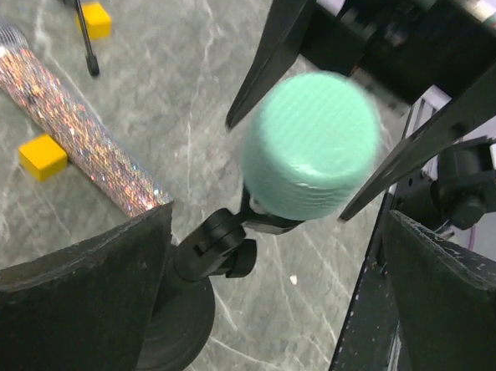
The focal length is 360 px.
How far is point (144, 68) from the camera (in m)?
0.414
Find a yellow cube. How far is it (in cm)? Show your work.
Pixel: (43, 154)
Edge pixels: (25, 168), (59, 146)
Apparent span = √((59 − 25)² + (168 − 146)²) = 40 px
Actual span ≈ 3.2 cm
Depth = focal length × actual span / apparent span = 360 × 3.2 / 40 = 28.8 cm
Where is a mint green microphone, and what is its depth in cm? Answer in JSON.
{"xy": [314, 137], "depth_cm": 10.0}
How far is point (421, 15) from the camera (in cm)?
18.5
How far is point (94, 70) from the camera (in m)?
0.371
